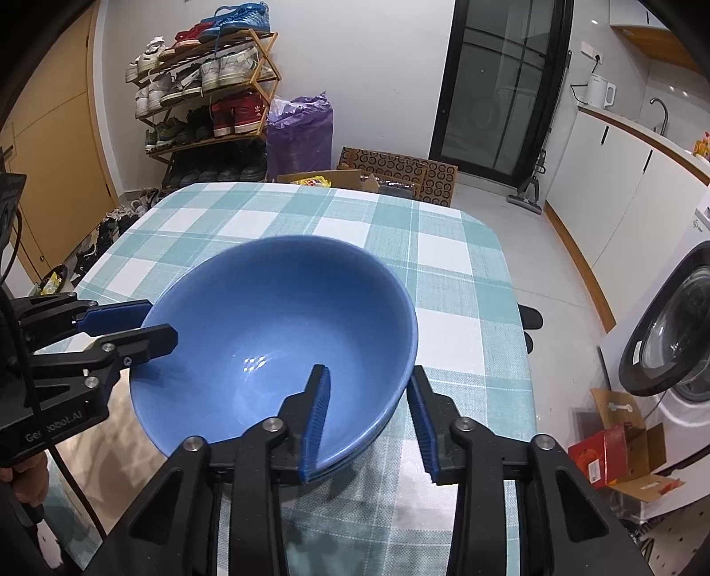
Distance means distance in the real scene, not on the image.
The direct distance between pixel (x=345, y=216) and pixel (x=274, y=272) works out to 236 mm.
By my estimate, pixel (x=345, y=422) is 152 mm from the camera.
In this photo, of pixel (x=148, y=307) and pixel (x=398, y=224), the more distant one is pixel (x=398, y=224).
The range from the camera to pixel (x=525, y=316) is 859 mm.
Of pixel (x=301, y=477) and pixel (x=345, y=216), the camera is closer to pixel (x=301, y=477).
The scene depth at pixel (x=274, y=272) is 204 mm.
